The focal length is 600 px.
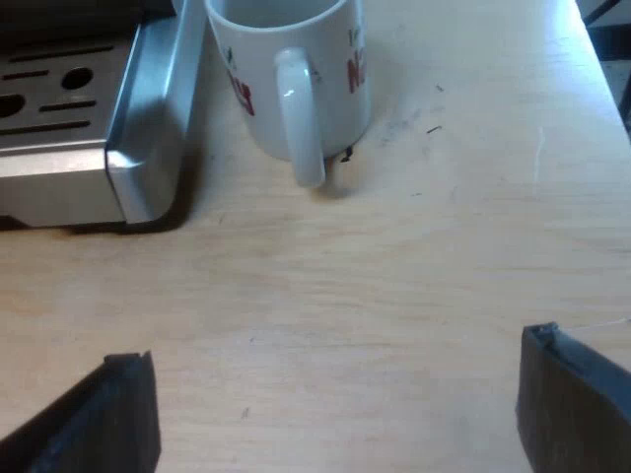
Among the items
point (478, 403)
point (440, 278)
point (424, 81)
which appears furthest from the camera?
point (424, 81)

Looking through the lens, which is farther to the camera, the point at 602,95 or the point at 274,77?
the point at 602,95

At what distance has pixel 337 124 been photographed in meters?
0.350

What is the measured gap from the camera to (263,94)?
1.072 ft

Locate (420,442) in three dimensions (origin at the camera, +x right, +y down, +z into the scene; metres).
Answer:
(0.042, 0.087, 0.268)

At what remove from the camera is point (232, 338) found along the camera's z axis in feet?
1.014

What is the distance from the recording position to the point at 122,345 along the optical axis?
1.034 ft

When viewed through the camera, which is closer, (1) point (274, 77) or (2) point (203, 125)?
(1) point (274, 77)

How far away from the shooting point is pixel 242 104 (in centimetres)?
35.2

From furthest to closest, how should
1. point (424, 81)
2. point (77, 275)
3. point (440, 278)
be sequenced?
point (424, 81) > point (77, 275) > point (440, 278)

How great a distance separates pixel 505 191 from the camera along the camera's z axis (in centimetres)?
34.0

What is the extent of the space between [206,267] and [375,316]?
0.099 meters

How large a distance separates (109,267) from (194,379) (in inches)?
3.61

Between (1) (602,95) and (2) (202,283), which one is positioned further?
(1) (602,95)

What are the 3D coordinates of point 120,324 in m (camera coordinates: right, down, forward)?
(-0.108, 0.041, 0.322)

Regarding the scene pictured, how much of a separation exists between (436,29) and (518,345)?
244 millimetres

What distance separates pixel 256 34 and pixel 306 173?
72mm

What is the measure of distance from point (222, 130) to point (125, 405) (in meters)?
0.316

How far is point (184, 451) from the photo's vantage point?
27.9 centimetres

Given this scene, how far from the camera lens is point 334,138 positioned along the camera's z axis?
1.172ft

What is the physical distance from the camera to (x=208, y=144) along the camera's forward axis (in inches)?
15.36

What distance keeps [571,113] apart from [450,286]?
14.3 centimetres

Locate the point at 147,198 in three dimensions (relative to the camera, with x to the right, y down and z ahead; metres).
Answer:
(-0.097, -0.027, 0.332)
